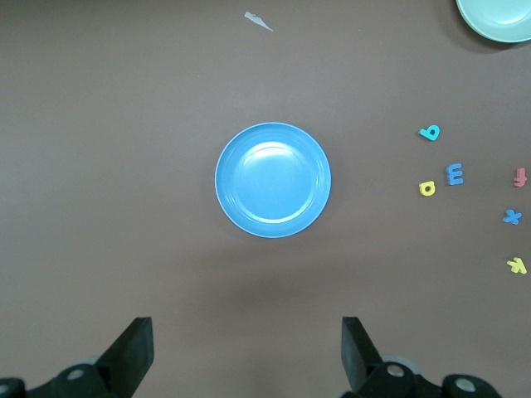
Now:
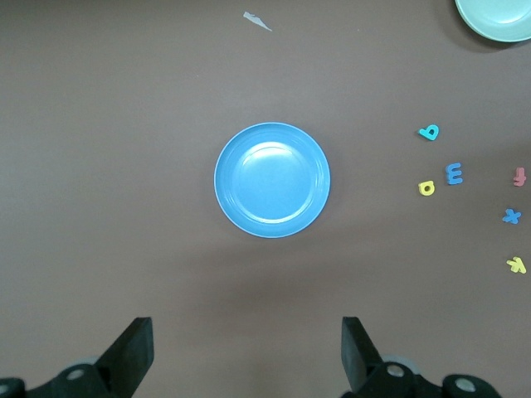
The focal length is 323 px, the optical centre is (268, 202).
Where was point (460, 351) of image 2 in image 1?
[461, 352]
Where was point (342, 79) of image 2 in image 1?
[343, 79]
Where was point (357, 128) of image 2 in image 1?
[358, 129]
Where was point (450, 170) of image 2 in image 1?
[451, 170]
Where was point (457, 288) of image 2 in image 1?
[457, 289]
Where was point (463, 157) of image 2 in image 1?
[464, 158]
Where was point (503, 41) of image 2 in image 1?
[503, 42]
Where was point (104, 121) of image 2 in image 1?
[105, 121]
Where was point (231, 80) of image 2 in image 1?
[232, 80]
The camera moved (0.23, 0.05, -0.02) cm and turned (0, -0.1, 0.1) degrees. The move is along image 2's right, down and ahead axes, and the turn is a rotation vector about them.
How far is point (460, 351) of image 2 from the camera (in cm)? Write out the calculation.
In image 1: (461, 352)
Lens distortion: small
Without the rotation = (461, 352) rotated by (0, 0.1, -0.1) degrees = (462, 352)
Disparity in x = 462 − 460 = 2 px, too small to triangulate
Depth by eye ≈ 60.9 cm
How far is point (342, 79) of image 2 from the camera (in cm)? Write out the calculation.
In image 1: (343, 79)
Lens distortion: small
Without the rotation = (343, 79) rotated by (0, 0.1, -0.1) degrees = (343, 79)
Disparity in x = 343 − 342 = 1 px, too small to triangulate
Depth by eye ≈ 55.3 cm
